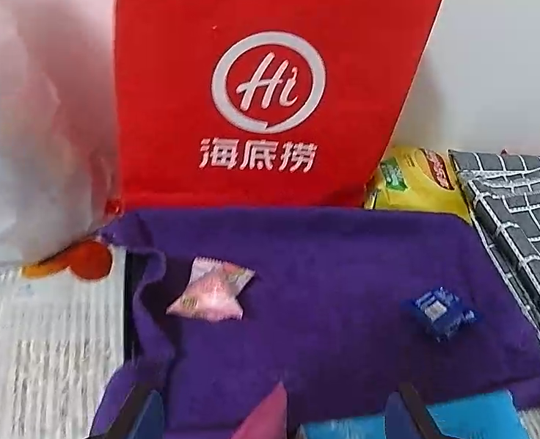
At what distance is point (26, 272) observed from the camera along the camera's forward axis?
34.6 centimetres

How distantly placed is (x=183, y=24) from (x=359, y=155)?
186mm

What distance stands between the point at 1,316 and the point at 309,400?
249mm

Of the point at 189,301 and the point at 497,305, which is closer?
the point at 189,301

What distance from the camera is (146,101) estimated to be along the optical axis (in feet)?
1.042

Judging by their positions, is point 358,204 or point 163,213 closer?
point 163,213

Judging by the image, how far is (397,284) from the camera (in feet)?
1.305

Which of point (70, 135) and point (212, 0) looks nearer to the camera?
point (212, 0)

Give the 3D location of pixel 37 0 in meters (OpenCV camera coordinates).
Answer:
(-0.201, -0.199, 0.325)

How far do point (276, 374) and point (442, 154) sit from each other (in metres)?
0.384

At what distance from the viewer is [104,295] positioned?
1.131ft

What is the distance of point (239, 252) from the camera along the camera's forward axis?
0.394 meters

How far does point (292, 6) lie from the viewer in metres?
0.287

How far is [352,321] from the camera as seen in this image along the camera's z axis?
359mm

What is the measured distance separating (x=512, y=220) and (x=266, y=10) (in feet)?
1.027

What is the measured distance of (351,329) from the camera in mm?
353

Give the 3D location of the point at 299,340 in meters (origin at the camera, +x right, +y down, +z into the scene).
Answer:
(0.023, 0.093, 0.337)

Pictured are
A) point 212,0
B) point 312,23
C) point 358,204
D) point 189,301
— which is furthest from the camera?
point 358,204

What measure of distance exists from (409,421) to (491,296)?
33.5cm

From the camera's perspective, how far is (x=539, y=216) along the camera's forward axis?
0.480 metres

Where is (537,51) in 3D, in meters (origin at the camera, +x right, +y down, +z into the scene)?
(0.335, -0.226, 0.474)

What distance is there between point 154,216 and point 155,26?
16.1cm

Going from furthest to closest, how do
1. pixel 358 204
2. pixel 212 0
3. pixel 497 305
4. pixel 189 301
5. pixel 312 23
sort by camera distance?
pixel 358 204, pixel 497 305, pixel 189 301, pixel 312 23, pixel 212 0
